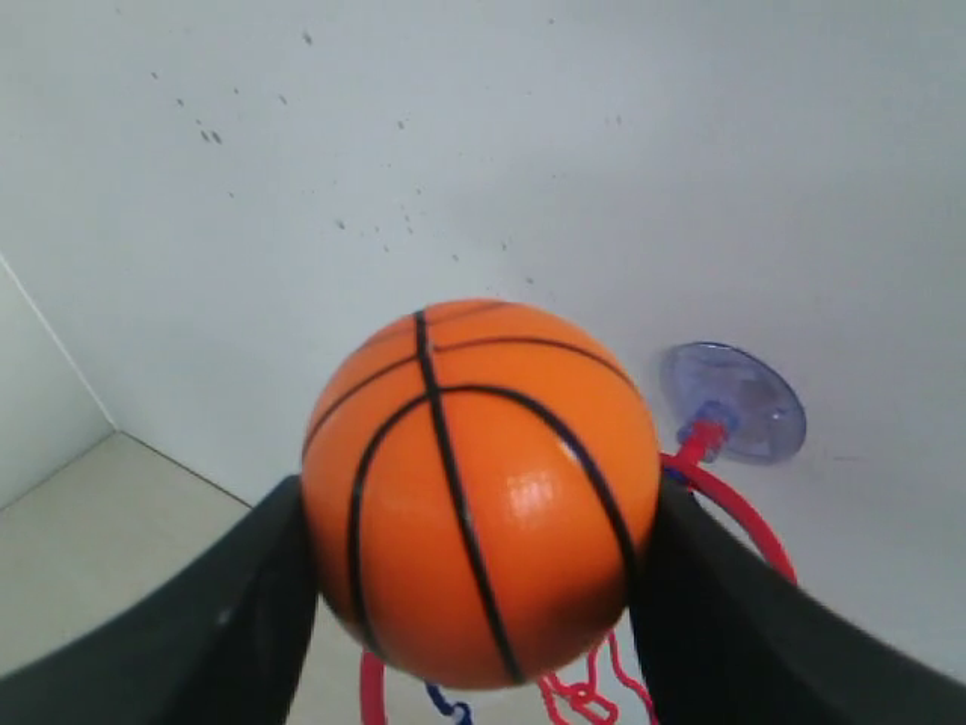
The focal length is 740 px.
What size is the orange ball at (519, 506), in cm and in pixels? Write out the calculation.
Actual size ≈ 4.9 cm
Endpoints: (306, 437), (642, 546)
Size in pixels = sqrt((642 - 306)^2 + (546 - 437)^2) = 353 px
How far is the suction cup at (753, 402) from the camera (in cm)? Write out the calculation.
Actual size ≈ 3.6 cm
Endpoints: (670, 400), (800, 404)
Size in pixels = sqrt((800 - 670)^2 + (404 - 400)^2) = 130 px
Depth = focal length * actual size / size in pixels = 740 * 3.6 / 130 = 20.5 cm
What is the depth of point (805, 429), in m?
0.19
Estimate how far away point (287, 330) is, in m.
0.37
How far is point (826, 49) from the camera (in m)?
0.14
